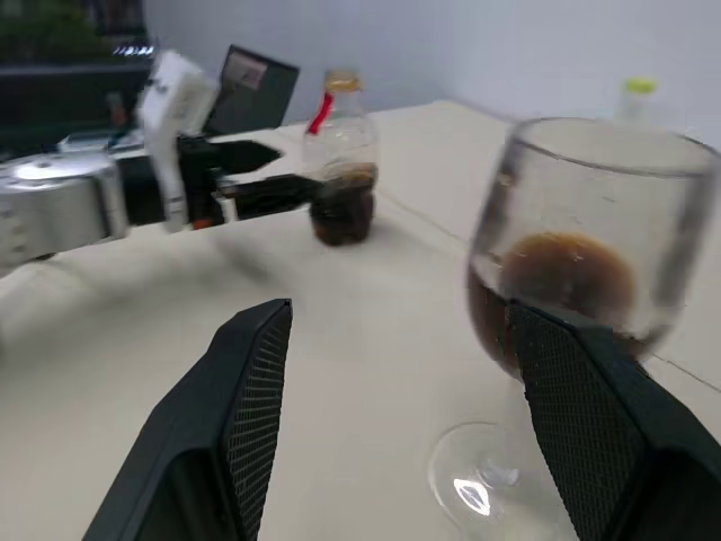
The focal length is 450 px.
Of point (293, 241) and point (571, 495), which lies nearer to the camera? It looks like point (571, 495) is nearer.
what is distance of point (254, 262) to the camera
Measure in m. Somewhere near 0.375 metres.
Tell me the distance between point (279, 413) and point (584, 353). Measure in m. Estimated: 0.056 metres.
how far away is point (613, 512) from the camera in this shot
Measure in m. 0.063 metres, roughly.
